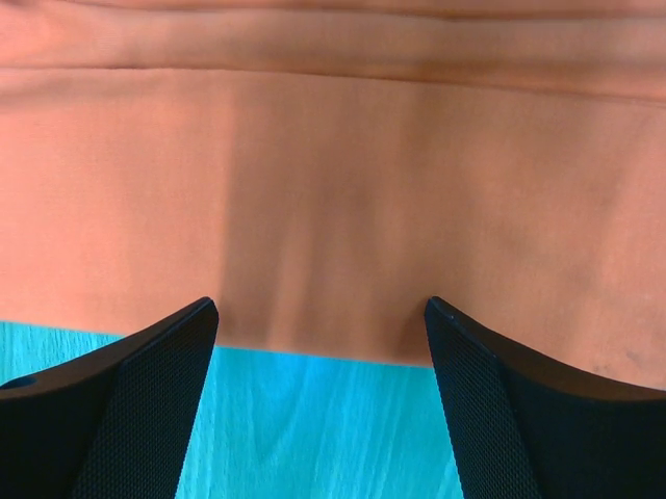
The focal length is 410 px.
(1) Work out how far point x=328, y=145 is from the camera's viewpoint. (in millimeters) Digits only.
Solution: 141
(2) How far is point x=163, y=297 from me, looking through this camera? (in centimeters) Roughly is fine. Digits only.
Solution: 16
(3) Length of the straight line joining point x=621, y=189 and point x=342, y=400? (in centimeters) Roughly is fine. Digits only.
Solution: 13
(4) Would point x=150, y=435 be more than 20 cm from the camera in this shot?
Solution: no
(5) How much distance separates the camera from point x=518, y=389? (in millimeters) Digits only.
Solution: 76
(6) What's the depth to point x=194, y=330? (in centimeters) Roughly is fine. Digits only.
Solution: 13
